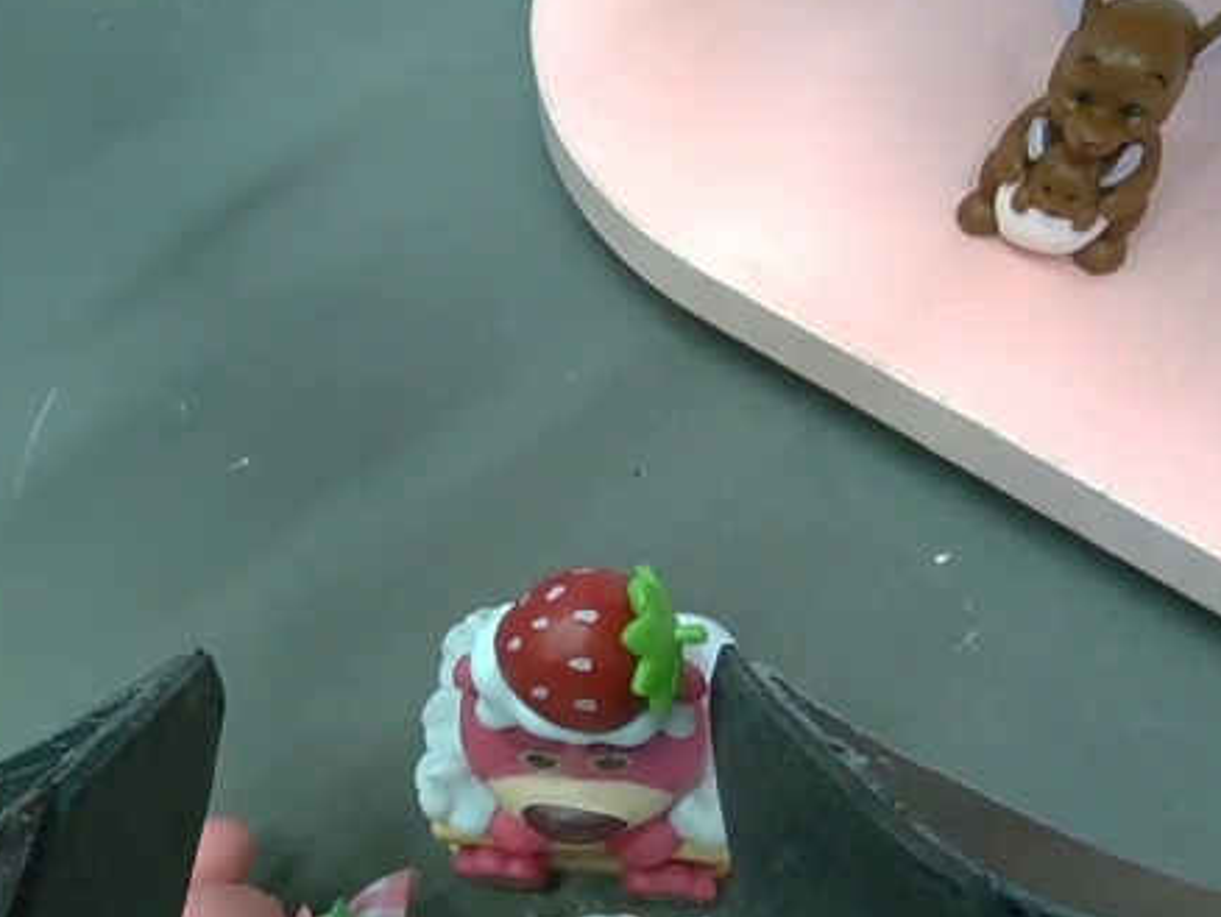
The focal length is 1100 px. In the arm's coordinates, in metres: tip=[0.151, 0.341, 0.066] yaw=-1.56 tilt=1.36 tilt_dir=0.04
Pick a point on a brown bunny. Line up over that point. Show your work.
Brown bunny: pixel (1135, 45)
Where the gripper would land: (465, 678)
Offset right in the picture: about 0.103 m
Offset up in the picture: about 0.088 m
Picture right, in the arm's axes = (cos(yaw), sin(yaw)) = (cos(-1.56), sin(-1.56)) = (0.011, -1.000)
Picture up, in the arm's axes = (-sin(yaw), cos(yaw)) = (1.000, 0.011)
Move = offset right * picture right + offset up * picture up = 0.103 * (0.011, -1.000) + 0.088 * (1.000, 0.011) = (0.089, -0.102) m
Target = tip + move = (0.151, 0.341) + (0.089, -0.102) = (0.240, 0.239) m
Distance to move = sqrt(0.089^2 + (-0.102)^2) = 0.135 m
Lined up already (within 0.02 m)? 0.135 >= 0.02, so no
